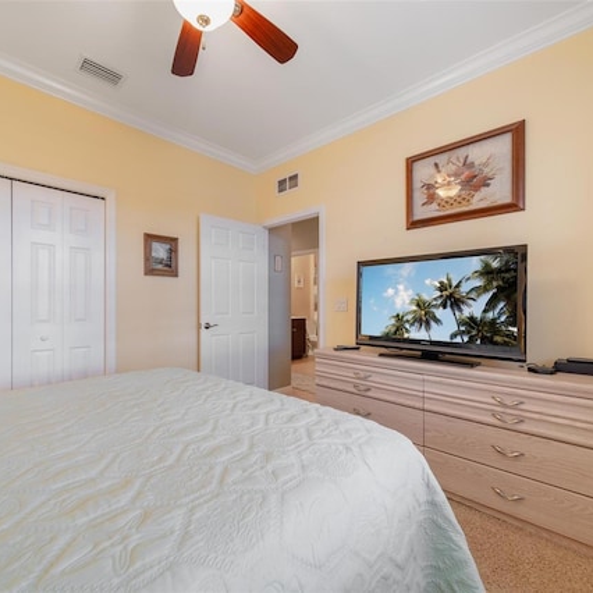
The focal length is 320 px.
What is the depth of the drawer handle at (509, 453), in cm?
169.5
